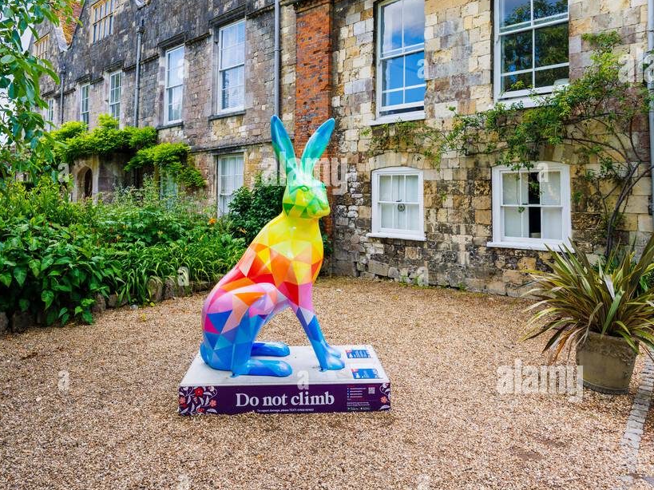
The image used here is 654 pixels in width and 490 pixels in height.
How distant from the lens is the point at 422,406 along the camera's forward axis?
13.6 ft

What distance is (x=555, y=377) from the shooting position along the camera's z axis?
4804 mm

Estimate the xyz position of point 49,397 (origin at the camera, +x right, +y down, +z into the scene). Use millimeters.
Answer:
(-2495, 1350, 4128)

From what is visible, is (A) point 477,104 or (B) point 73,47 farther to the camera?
(B) point 73,47

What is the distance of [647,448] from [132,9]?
775 inches

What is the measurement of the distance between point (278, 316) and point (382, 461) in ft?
13.9

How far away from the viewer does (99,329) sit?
605cm

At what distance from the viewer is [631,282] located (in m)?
4.32

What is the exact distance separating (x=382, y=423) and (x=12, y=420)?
9.70ft

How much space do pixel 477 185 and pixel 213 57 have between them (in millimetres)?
9102

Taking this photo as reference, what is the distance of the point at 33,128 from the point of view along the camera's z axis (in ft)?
9.66

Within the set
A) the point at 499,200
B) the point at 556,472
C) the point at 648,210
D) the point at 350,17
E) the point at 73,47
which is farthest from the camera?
the point at 73,47

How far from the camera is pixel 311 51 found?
1080cm

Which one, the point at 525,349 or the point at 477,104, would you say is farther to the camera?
the point at 477,104

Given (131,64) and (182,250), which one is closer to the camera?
(182,250)

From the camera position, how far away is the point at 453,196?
885 centimetres

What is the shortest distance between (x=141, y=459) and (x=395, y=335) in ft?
12.2

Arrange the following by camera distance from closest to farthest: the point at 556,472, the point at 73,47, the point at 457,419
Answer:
the point at 556,472
the point at 457,419
the point at 73,47

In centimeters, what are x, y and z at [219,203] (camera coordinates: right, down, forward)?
(-320, -125, 1351)

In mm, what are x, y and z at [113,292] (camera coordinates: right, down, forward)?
(-3319, 720, 7081)

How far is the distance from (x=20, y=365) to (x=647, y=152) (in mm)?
8499

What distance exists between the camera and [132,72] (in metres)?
16.8

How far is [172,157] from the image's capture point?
14.1 m
